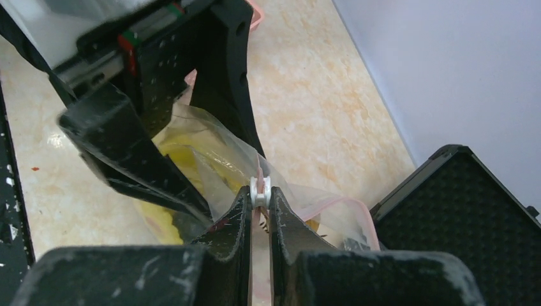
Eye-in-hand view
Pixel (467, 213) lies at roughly 0.464 m from the camera.
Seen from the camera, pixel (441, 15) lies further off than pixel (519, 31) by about 0.091 m.
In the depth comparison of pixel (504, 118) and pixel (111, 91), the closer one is pixel (111, 91).
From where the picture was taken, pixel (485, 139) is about 0.546 m away.
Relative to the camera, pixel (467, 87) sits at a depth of 0.551 m.
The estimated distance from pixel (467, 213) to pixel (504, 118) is 0.205 m.
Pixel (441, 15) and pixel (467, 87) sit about 0.156 m from each other.
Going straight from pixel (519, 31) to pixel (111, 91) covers 0.637 m.
